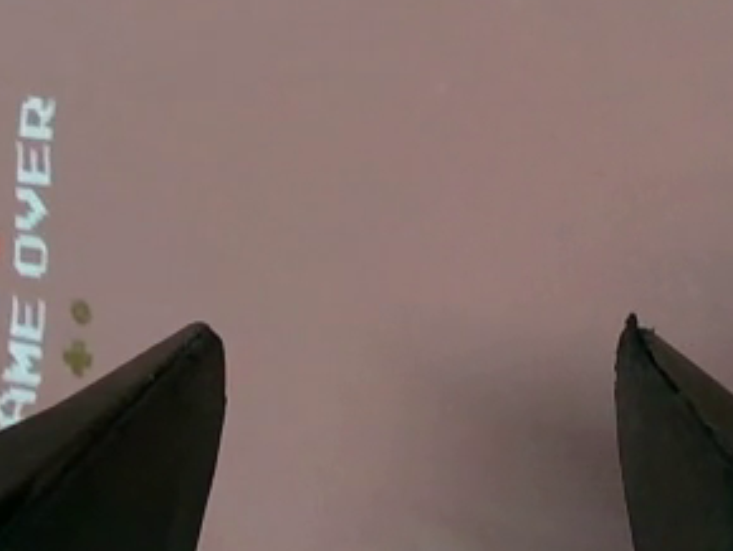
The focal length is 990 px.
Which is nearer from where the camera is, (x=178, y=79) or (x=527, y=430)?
(x=527, y=430)

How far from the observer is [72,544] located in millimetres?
96

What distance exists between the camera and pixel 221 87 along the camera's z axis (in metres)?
0.283

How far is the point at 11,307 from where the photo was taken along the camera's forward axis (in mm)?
319

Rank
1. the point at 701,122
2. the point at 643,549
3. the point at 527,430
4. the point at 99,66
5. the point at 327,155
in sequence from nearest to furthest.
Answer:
the point at 643,549 < the point at 701,122 < the point at 527,430 < the point at 327,155 < the point at 99,66

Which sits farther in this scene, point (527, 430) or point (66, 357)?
point (66, 357)

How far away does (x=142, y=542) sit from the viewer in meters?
0.115

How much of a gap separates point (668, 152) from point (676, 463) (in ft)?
0.447

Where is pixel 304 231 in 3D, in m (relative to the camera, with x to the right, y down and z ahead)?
(-0.016, -0.012, 0.273)

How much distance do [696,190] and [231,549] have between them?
16.2 cm

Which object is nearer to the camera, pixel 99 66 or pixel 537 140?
pixel 537 140

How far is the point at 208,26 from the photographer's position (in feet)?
0.931

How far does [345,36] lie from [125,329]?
0.109 meters

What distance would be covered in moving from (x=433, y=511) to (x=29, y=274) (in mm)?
147

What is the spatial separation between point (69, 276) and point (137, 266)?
0.083 feet

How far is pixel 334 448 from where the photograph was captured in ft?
0.889

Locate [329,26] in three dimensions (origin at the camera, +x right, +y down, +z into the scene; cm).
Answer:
(-1.0, -6.7, 26.7)

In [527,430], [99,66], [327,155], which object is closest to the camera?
[527,430]

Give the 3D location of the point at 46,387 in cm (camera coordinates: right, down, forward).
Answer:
(-9.7, 3.4, 31.4)

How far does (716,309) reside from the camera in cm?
22.7

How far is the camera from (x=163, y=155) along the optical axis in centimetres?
29.2

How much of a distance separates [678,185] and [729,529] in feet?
0.506

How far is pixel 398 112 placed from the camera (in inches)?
10.23
